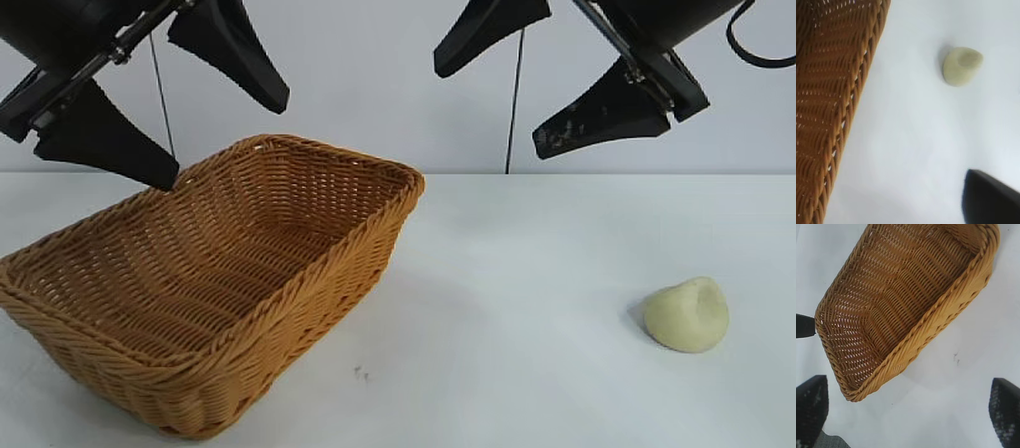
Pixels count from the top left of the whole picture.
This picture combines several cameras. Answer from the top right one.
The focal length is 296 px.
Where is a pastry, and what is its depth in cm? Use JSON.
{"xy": [961, 65], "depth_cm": 42.5}
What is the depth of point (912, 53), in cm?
41.4
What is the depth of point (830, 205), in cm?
34.5
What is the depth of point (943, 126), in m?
0.467
